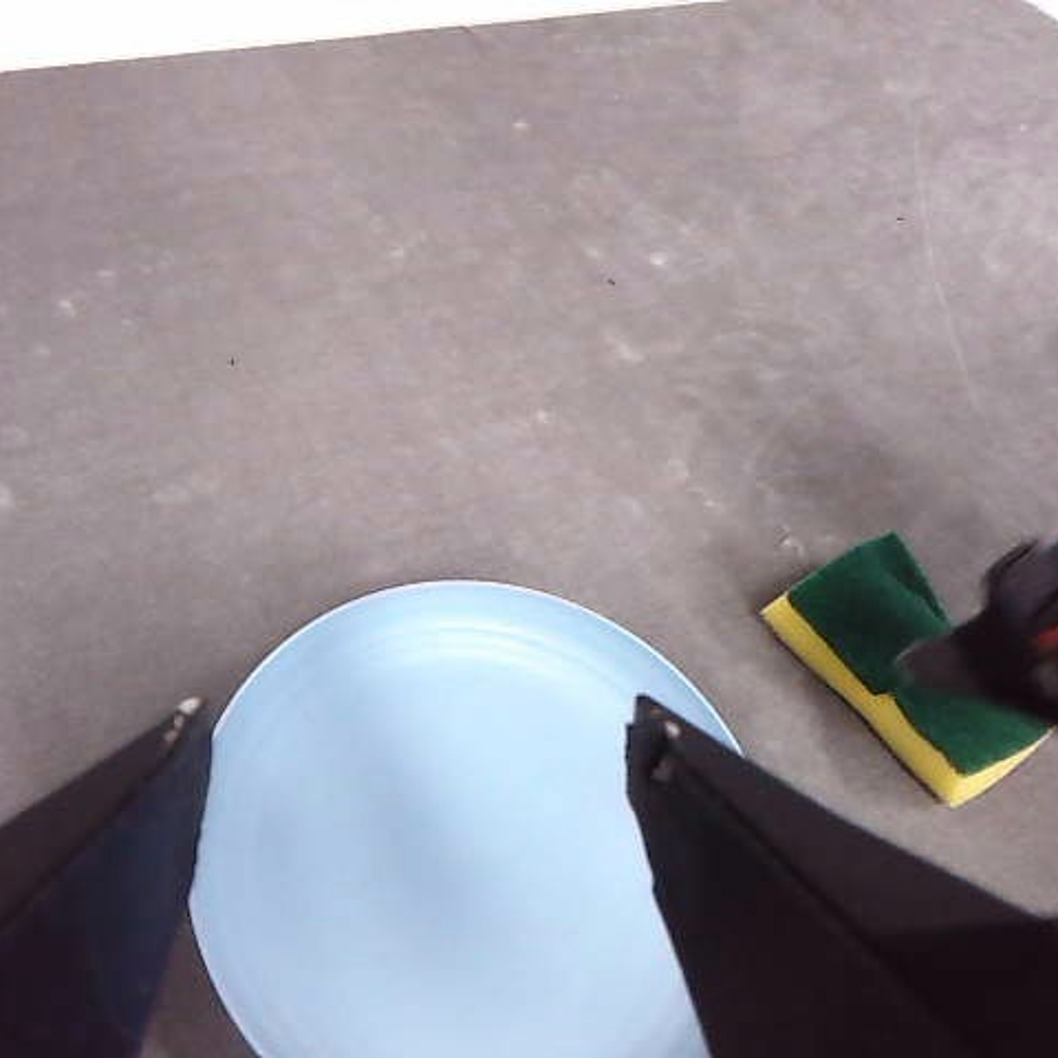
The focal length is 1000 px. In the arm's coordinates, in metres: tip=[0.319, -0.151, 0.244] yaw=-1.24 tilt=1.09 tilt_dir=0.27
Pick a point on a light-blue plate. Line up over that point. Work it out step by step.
Light-blue plate: at (426, 887)
Going straight down, the gripper lands: below the picture
Error right in the picture ≈ 0.028 m
Error up in the picture ≈ 0.073 m
Picture right, in the arm's axes = (cos(yaw), sin(yaw)) = (cos(-1.24), sin(-1.24)) = (0.325, -0.946)
Picture up, in the arm's axes = (-sin(yaw), cos(yaw)) = (0.946, 0.325)
Move = error right × picture right + error up × picture up = 0.028 × (0.325, -0.946) + 0.073 × (0.946, 0.325) = (0.078, -0.003) m
Goal = tip + move = (0.319, -0.151) + (0.078, -0.003) = (0.397, -0.154) m
Distance to move = √(0.078² + (-0.003)²) = 0.078 m
Lined up before moving (within 0.02 m)? 0.078 ≥ 0.02, so no
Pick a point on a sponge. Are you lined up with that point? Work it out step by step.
Sponge: at (867, 605)
Going straight down, the gripper lands: below the picture
Error right in the picture ≈ 0.209 m
Error up in the picture ≈ 0.187 m
Picture right, in the arm's axes = (cos(yaw), sin(yaw)) = (cos(-1.24), sin(-1.24)) = (0.325, -0.946)
Picture up, in the arm's axes = (-sin(yaw), cos(yaw)) = (0.946, 0.325)
Move = error right × picture right + error up × picture up = 0.209 × (0.325, -0.946) + 0.187 × (0.946, 0.325) = (0.245, -0.137) m
Goal = tip + move = (0.319, -0.151) + (0.245, -0.137) = (0.564, -0.288) m
Distance to move = √(0.245² + (-0.137)²) = 0.281 m
Lined up (within 0.02 m)? 0.281 ≥ 0.02, so no
